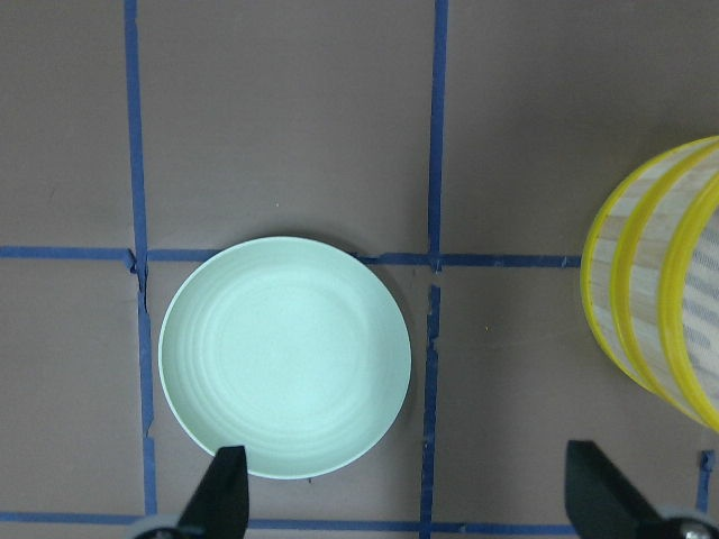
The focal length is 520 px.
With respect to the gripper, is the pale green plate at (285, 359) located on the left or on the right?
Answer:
Left.
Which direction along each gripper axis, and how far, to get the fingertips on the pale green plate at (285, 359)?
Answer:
Left 8.0 centimeters, down 4.9 centimeters, forward 27.7 centimeters.
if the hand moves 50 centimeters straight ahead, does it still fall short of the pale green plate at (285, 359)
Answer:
No.
